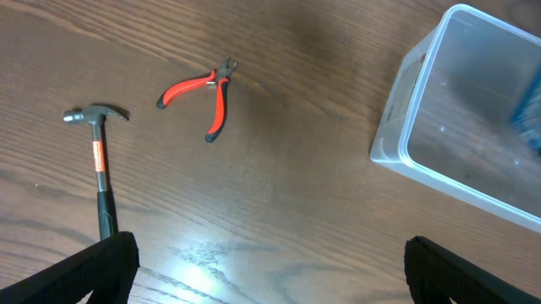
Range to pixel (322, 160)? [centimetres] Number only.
35.5

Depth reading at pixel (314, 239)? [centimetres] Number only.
34.5

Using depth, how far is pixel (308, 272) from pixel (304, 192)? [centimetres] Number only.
9.9

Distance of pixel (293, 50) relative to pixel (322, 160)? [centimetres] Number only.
15.2

